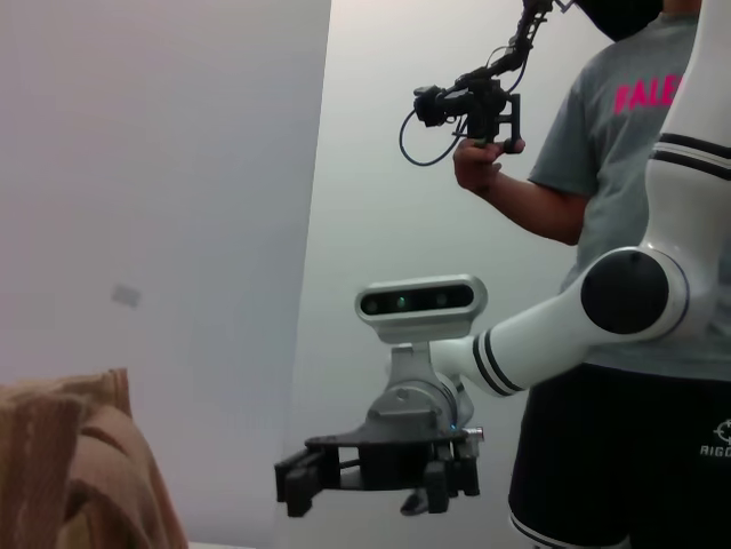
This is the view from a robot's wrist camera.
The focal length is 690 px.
the spot at (551,275) depth value: 2.11 m
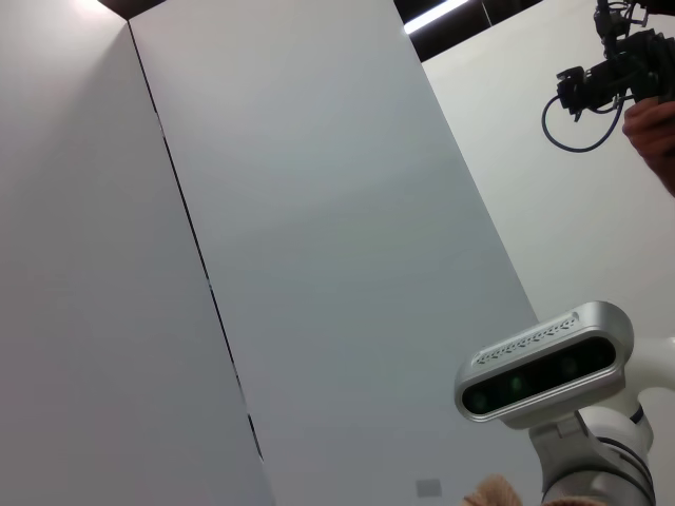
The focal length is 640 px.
the spot at (539,78) depth value: 2.16 m
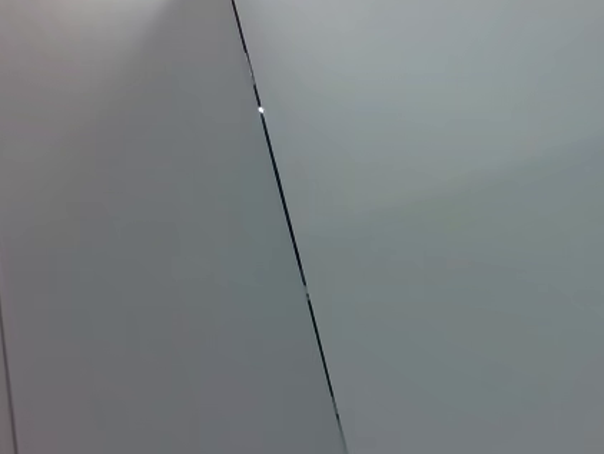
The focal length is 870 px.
the spot at (514,202) depth value: 0.88 m
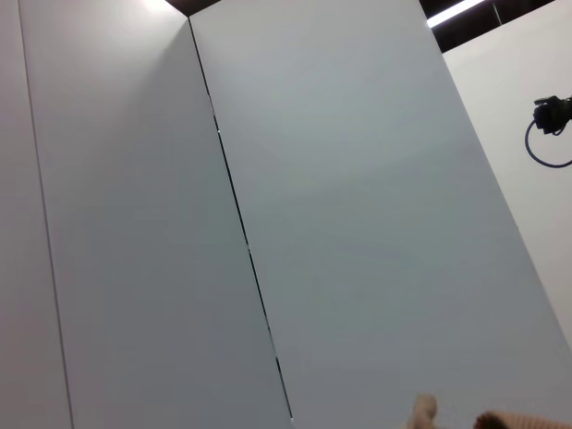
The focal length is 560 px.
the spot at (189,395) depth value: 0.70 m
